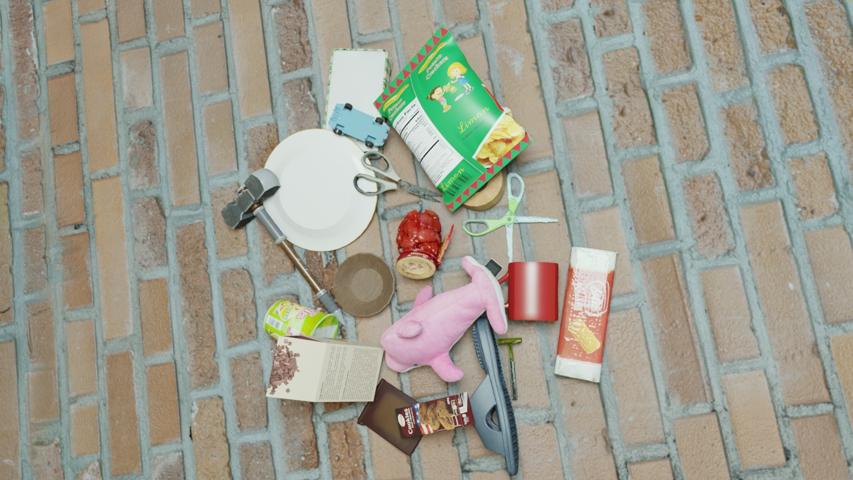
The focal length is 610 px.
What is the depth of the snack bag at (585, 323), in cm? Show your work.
Opposite edges: (595, 249), (577, 379)
Real size across the view ≈ 22.3 cm
Size in the image = √((595 − 577)² + (379 − 249)²) = 131 px
Distance = focal length × real size / size in the image = 610 × 22.3 / 131 = 103.8 cm
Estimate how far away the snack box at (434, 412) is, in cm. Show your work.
Opposite edges: (398, 425), (471, 408)
Real size across the view ≈ 12.5 cm
Size in the image = √((471 − 398)² + (425 − 408)²) = 75 px
Distance = focal length × real size / size in the image = 610 × 12.5 / 75 = 101.7 cm
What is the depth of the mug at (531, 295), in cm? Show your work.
Opposite edges: (498, 280), (558, 280)
Real size across the view ≈ 10.2 cm
Size in the image = 558 − 498 = 60 px
Distance = focal length × real size / size in the image = 610 × 10.2 / 60 = 103.7 cm
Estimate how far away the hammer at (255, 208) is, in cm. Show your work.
Opposite edges: (266, 168), (341, 325)
Real size across the view ≈ 32.3 cm
Size in the image = √((341 − 266)² + (325 − 168)²) = 174 px
Distance = focal length × real size / size in the image = 610 × 32.3 / 174 = 113.2 cm
